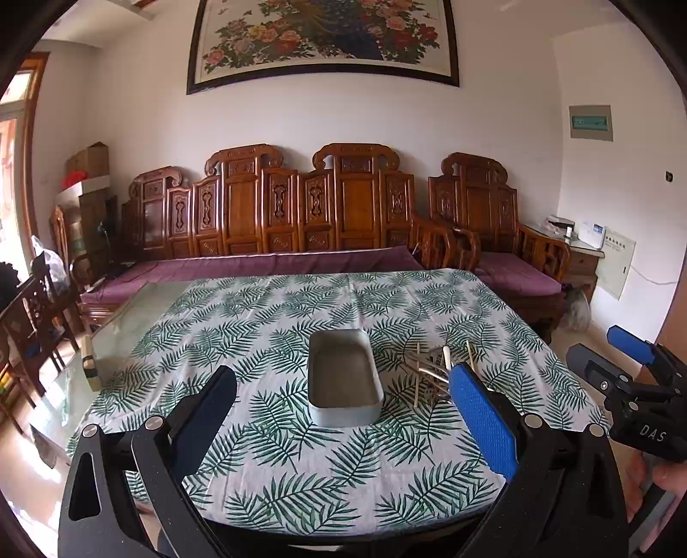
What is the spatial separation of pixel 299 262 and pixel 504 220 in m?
1.390

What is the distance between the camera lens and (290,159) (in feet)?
4.740

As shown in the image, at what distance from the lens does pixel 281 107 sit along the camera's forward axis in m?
1.296

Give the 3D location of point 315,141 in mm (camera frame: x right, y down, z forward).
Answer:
(-165, -909, 1407)

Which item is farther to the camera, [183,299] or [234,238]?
[234,238]

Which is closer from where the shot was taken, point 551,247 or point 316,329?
point 316,329

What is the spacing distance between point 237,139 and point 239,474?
1.697 m

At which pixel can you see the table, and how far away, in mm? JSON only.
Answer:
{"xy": [265, 313], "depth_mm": 710}

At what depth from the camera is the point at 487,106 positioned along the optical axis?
1282 mm

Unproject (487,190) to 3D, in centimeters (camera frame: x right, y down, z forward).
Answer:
(97.0, -68.3, 148.4)

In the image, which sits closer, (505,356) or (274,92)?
(505,356)

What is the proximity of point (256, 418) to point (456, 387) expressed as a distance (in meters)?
0.400

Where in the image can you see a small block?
(89, 365)

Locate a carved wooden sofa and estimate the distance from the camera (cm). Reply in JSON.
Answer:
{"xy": [300, 214], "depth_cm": 149.6}

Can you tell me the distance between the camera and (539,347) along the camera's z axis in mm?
542

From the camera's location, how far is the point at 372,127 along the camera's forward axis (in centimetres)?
137.9

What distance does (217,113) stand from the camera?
126.7cm

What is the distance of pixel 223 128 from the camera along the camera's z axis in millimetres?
1316

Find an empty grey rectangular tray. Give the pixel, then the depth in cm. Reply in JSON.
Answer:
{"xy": [343, 383], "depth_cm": 48.3}

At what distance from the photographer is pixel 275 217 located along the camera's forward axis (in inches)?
58.97

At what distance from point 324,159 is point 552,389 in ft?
5.039
